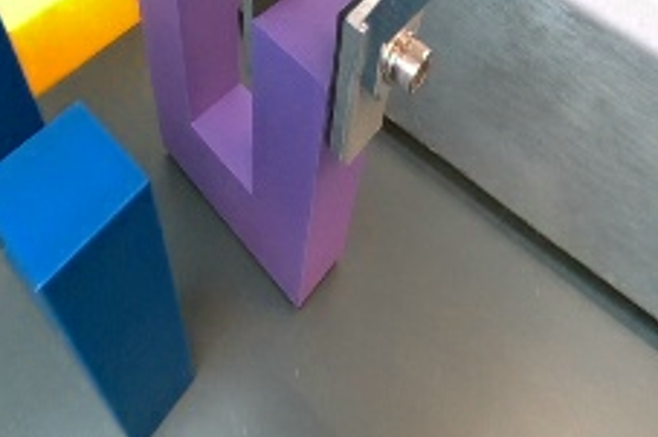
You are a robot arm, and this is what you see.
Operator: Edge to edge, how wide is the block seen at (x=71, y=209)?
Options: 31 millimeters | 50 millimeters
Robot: 31 millimeters
